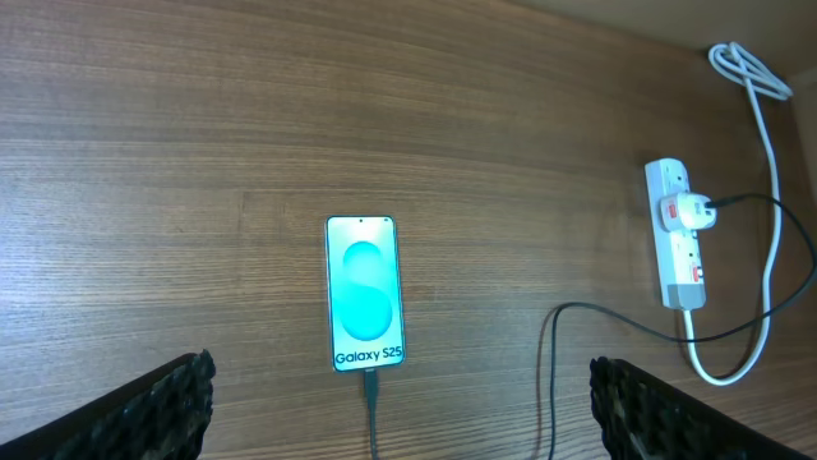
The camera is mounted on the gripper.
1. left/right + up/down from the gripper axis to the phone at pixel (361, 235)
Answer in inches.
left 1.8 inches and down 4.3 inches
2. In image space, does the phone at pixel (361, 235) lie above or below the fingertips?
above
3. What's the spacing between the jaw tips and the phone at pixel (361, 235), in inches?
12.4 inches
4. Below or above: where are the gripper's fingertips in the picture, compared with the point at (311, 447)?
above
